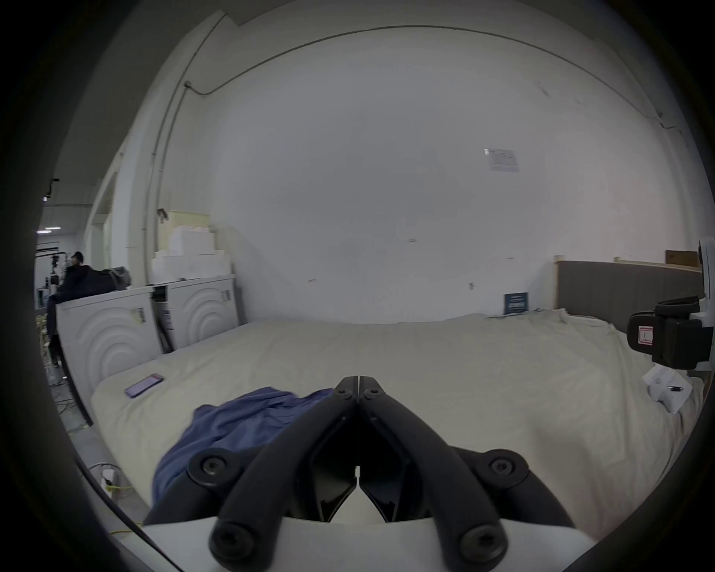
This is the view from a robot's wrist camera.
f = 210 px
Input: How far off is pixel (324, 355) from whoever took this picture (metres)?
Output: 0.760 m
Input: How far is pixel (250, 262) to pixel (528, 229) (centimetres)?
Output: 192.6 cm
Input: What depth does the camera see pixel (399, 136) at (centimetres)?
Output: 110.1 cm
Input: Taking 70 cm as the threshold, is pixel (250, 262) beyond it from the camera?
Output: Yes
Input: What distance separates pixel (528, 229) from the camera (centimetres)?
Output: 100.0 cm
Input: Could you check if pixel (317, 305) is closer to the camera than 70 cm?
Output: No
